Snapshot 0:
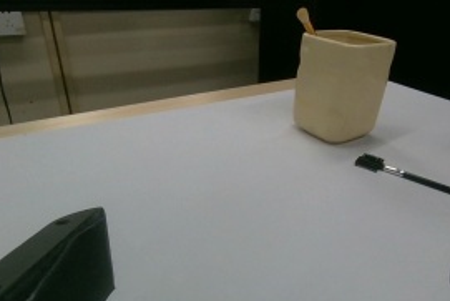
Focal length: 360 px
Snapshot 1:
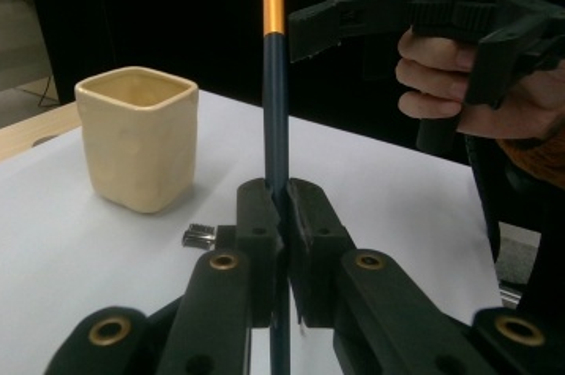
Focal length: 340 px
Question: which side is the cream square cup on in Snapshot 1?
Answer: left

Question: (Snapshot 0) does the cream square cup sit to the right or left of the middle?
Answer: right

